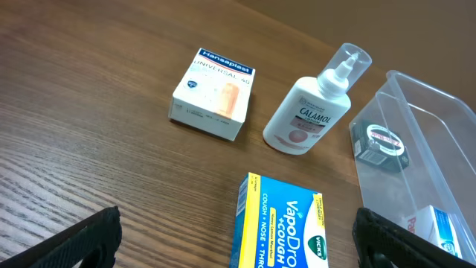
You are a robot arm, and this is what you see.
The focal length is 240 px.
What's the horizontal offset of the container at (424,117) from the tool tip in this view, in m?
right by 0.275 m

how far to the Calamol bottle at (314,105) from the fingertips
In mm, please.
174 mm

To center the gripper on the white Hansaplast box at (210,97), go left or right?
left

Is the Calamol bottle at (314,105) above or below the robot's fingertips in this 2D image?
above

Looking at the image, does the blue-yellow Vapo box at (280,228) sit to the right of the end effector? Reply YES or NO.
YES

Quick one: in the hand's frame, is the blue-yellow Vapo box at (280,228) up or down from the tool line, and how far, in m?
down by 0.089 m

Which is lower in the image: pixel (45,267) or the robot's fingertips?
pixel (45,267)

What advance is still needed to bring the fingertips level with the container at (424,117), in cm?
25.8 cm

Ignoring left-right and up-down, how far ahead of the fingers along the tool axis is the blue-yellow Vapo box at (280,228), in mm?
78 mm

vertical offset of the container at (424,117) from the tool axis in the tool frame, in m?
down by 0.061 m

